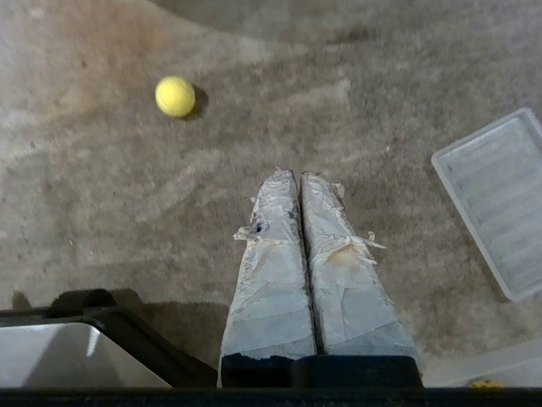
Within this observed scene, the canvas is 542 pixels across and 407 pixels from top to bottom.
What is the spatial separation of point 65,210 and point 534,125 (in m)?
0.820

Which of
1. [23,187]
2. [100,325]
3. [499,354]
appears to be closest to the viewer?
[100,325]

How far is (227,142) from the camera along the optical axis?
0.642 m

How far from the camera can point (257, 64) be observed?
2.130 ft

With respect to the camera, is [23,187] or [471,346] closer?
[471,346]

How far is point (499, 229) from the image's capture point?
1.969ft

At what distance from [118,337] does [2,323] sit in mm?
131

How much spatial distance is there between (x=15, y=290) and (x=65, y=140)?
0.937ft

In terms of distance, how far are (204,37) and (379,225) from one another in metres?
0.454

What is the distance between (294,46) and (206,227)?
1.166ft

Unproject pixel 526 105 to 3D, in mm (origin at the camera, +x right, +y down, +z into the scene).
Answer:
(426, -163, 614)

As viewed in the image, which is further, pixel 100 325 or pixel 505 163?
pixel 505 163

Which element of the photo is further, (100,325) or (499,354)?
(499,354)

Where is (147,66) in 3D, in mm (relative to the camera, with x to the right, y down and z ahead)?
(-227, -249, 662)

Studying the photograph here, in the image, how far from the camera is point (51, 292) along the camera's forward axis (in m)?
0.644

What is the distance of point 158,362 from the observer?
407 mm

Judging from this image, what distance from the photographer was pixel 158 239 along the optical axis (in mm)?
638

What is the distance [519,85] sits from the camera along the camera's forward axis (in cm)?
61.7

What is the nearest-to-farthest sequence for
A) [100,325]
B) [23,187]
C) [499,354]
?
[100,325] < [499,354] < [23,187]

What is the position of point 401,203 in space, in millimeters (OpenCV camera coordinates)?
(216, 0, 614)

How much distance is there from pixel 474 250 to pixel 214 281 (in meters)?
0.436

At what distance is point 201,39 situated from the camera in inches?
25.95

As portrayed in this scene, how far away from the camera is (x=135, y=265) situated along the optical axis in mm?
637
